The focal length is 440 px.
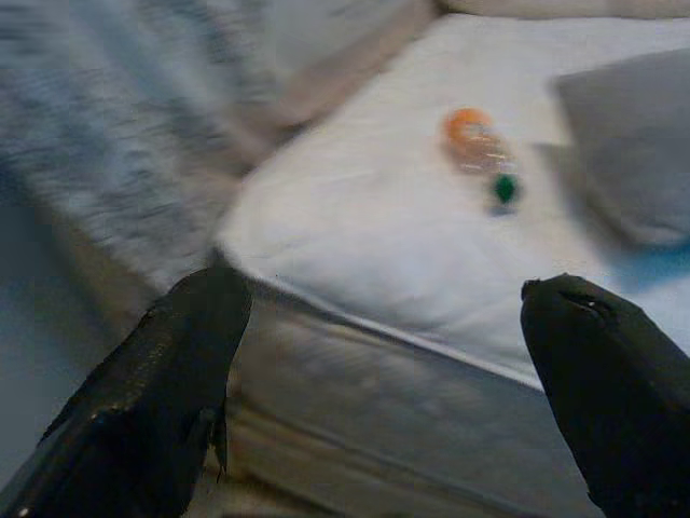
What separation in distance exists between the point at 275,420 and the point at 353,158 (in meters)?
0.35

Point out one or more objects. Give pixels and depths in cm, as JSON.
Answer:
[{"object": "bottle", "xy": [481, 151], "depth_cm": 51.7}]

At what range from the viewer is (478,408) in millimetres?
394

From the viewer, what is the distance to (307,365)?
46.3 cm

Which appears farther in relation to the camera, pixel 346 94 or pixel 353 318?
pixel 346 94

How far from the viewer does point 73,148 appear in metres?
0.39

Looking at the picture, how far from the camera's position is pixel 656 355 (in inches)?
2.56

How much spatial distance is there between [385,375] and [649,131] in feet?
1.00

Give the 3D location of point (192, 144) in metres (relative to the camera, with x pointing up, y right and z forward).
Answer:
(0.142, -0.187, 0.536)

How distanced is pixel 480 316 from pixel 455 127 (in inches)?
9.58

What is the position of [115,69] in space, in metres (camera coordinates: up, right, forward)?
(0.189, -0.228, 0.433)

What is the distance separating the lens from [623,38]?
0.87 metres

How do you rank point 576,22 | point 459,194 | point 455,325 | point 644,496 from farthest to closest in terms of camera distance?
point 576,22, point 459,194, point 455,325, point 644,496

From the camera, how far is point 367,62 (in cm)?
94.7

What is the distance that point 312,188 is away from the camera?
548mm

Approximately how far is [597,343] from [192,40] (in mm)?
582

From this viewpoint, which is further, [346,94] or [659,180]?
[346,94]

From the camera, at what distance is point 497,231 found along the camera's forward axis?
448 millimetres
